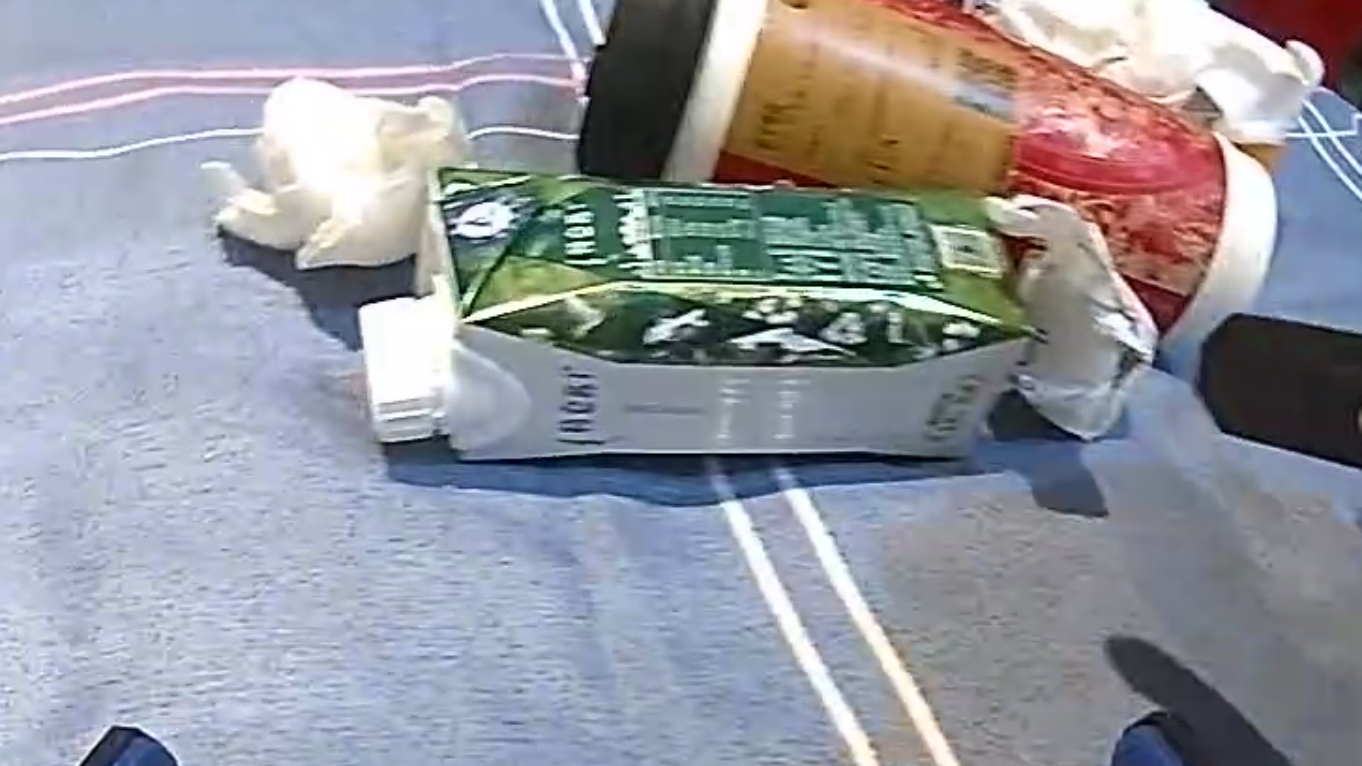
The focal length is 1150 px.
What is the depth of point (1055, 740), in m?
0.197
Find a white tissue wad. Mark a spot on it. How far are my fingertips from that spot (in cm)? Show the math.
Where the fingertips would meet: pixel (648, 706), depth ≈ 13.1 cm
White tissue wad: pixel (345, 171), depth ≈ 23.5 cm
Ahead = object depth - fingertip depth = 23.5 - 13.1 = 10.4 cm
Right of the fingertips ≈ -6.4 cm
Down from the fingertips ≈ -8.5 cm
Distance = sqrt(ahead^2 + right^2 + down^2) = sqrt(10.4^2 + (-6.4)^2 + (-8.5)^2) = 14.9 cm
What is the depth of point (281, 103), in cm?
23.8
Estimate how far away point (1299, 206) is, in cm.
37.1
